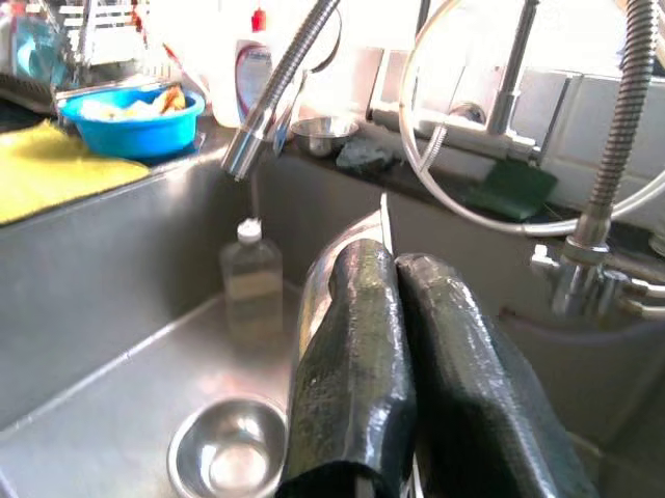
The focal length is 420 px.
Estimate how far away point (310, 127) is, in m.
0.542
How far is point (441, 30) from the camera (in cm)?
40.5
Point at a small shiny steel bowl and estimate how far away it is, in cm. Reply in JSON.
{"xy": [322, 137], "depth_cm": 51.5}
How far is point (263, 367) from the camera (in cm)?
55.0
